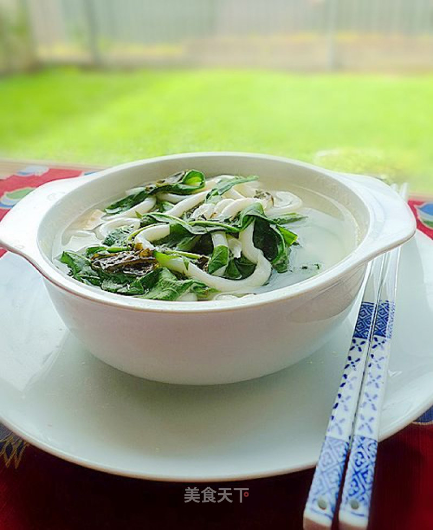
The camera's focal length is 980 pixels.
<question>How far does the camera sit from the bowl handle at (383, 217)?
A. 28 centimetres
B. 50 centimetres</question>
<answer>B</answer>
